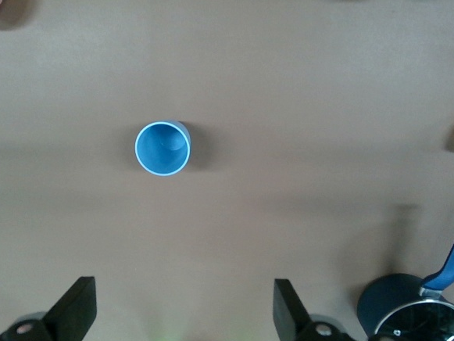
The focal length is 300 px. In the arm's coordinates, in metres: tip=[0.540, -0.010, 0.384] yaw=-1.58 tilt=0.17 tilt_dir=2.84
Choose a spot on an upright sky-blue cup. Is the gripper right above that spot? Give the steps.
Upright sky-blue cup: pixel (162, 148)
Going straight down, the gripper lands at: (209, 149)
Gap right in the image: about -0.080 m
Gap up in the image: about 0.003 m
Image right, in the arm's axes = (cos(yaw), sin(yaw)) = (cos(-1.58), sin(-1.58)) = (-0.009, -1.000)
Image up, in the arm's axes = (-sin(yaw), cos(yaw)) = (1.000, -0.009)
Move = gap right * image right + gap up * image up = -0.080 * (-0.009, -1.000) + 0.003 * (1.000, -0.009) = (0.004, 0.080) m
Target = tip + move = (0.540, -0.010) + (0.004, 0.080) = (0.544, 0.070) m
Distance to move = sqrt(0.004^2 + 0.080^2) = 0.080 m
Lined up (within 0.02 m)? 0.080 >= 0.02, so no
